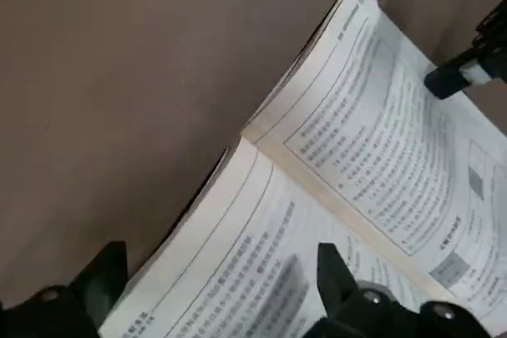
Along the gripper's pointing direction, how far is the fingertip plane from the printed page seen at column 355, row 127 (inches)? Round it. 2
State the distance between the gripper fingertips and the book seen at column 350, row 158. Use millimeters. 96
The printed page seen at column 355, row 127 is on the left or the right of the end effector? right
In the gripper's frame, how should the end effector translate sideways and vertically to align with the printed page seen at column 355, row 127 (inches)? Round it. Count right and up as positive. (3, 2)
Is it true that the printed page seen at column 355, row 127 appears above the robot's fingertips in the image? yes
